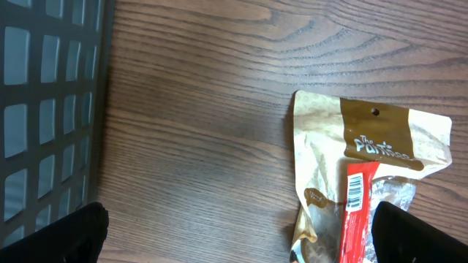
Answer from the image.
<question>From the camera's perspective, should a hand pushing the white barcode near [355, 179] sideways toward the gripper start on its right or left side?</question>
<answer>right</answer>
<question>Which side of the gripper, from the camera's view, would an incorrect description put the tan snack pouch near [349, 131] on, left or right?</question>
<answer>left</answer>
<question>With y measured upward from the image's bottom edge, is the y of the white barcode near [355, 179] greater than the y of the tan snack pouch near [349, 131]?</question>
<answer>no</answer>
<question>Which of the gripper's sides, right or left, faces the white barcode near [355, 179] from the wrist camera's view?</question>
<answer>right</answer>
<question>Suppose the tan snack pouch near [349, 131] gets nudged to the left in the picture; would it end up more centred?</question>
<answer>yes</answer>
